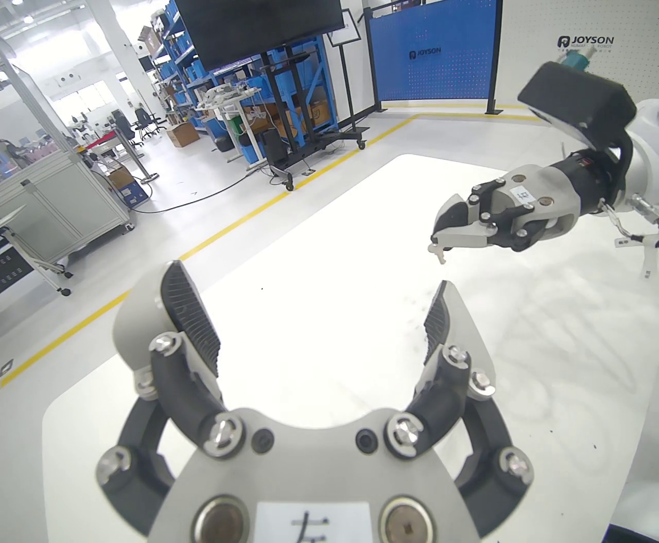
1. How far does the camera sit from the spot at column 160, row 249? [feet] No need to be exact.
7 feet
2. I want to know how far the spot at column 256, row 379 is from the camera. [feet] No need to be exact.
1 foot
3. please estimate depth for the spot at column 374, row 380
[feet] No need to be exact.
1 foot
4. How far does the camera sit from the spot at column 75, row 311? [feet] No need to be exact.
6 feet
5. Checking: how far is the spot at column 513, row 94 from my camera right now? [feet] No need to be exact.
7 feet
